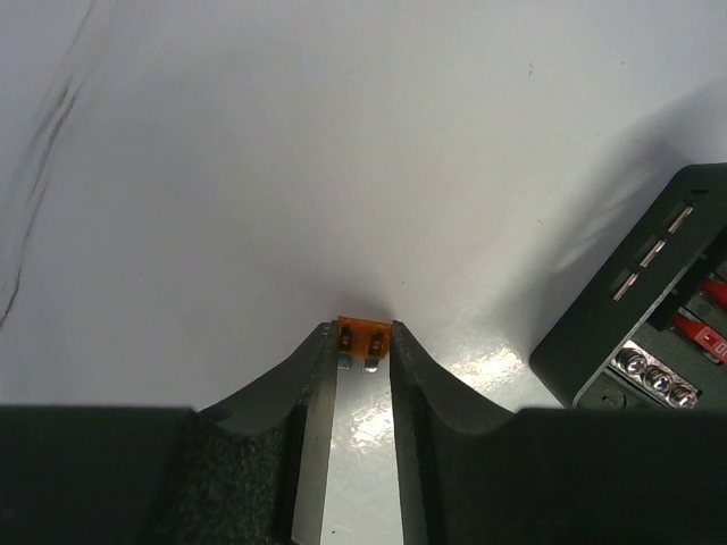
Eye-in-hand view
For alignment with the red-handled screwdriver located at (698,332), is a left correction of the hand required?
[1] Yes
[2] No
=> 2
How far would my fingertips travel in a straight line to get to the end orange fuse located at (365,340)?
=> 8 mm.
